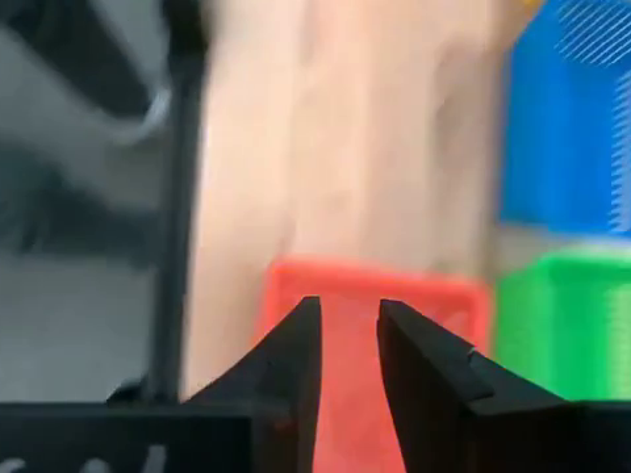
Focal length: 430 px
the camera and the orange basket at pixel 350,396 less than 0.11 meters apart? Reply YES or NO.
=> NO
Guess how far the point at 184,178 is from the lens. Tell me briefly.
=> About 0.242 meters from the camera.
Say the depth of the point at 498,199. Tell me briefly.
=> About 0.285 meters from the camera.
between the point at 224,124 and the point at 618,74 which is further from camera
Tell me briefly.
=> That would be the point at 618,74.
